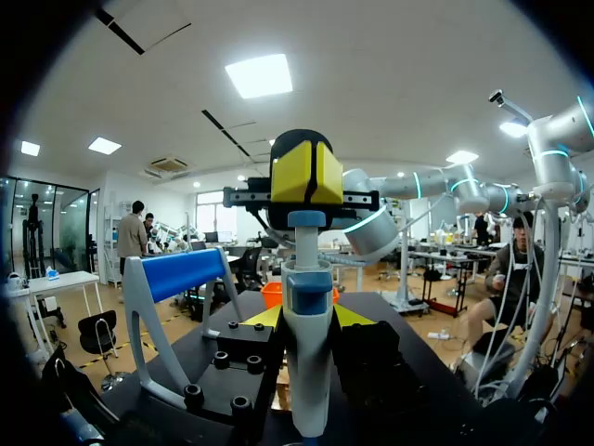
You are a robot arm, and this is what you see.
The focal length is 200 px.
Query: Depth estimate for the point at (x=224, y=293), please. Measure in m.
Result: 1.678 meters.
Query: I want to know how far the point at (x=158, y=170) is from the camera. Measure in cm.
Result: 345.2 centimeters.
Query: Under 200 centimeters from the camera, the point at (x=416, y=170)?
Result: Nope.
